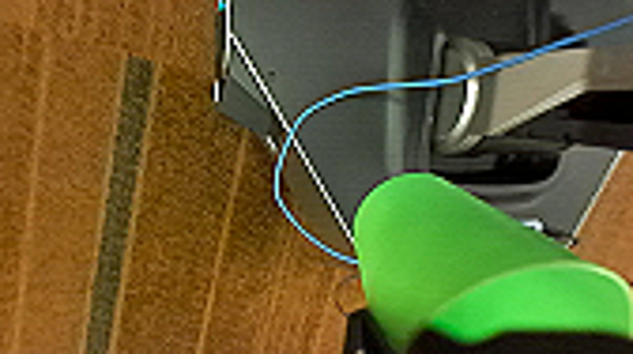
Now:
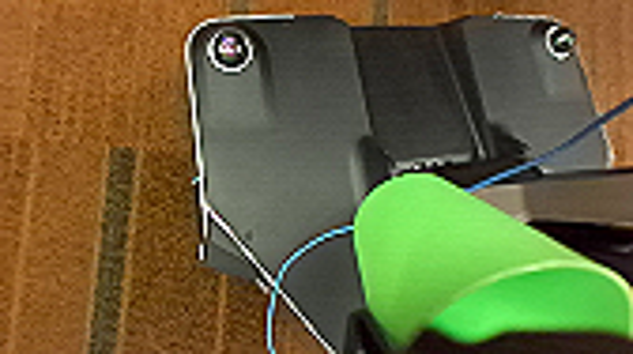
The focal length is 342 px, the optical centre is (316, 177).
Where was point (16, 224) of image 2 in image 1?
[30, 122]
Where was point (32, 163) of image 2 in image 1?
[44, 60]
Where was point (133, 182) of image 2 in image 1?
[150, 99]
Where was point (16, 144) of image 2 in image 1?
[28, 36]
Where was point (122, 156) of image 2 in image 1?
[140, 67]
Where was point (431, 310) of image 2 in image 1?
on the gripper
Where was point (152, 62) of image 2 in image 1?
out of view
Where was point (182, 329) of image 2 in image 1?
[187, 244]
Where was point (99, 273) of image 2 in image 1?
[112, 182]
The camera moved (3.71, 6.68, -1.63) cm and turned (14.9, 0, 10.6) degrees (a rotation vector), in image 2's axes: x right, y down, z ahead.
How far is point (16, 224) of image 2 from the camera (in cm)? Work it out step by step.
Same point in image 1: (30, 122)
Lens distortion: small
Corrected for the turn = (30, 122) rotated by (-14.9, 0, -10.6) degrees = (29, 265)
Shift in y = 265 - 224 = 41 px
Pixels from centre = 265 - 177 = 88 px
Depth = (focal length × move down - pixels from centre × move ahead) / shift = (342 × 6.68 - 88 × (-1.63)) / 41 = (2284.56 - (-143.44)) / 41 = 2428 / 41 = 59.2 cm
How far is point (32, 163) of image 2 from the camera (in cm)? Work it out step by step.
Same point in image 1: (44, 60)
Lens distortion: small
Corrected for the turn = (44, 60) rotated by (-14.9, 0, -10.6) degrees = (45, 202)
Shift in y = 202 - 163 = 39 px
Pixels from centre = 202 - 177 = 25 px
Depth = (focal length × move down - pixels from centre × move ahead) / shift = (342 × 6.68 - 25 × (-1.63)) / 39 = (2284.56 - (-40.75)) / 39 = 2325.31 / 39 = 59.6 cm
